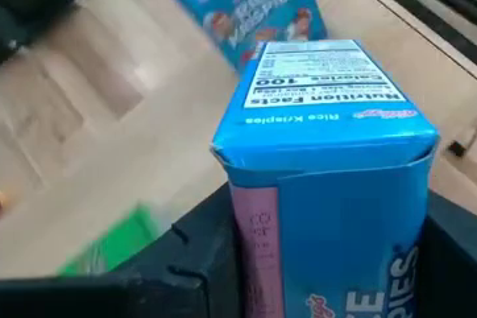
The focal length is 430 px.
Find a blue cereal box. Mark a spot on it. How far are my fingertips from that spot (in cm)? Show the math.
Where the fingertips would meet: at (325, 192), depth ≈ 10.9 cm
Blue cereal box: at (324, 143), depth ≈ 7.2 cm
Ahead = object depth - fingertip depth = 7.2 - 10.9 = -3.7 cm
Right of the fingertips ≈ -0.4 cm
Down from the fingertips ≈ -1.5 cm
Total distance = sqrt(ahead^2 + right^2 + down^2) = sqrt((-3.7)^2 + (-0.4)^2 + (-1.5)^2) = 4.0 cm
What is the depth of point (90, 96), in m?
0.559
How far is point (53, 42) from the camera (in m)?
0.605
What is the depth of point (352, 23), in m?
0.348
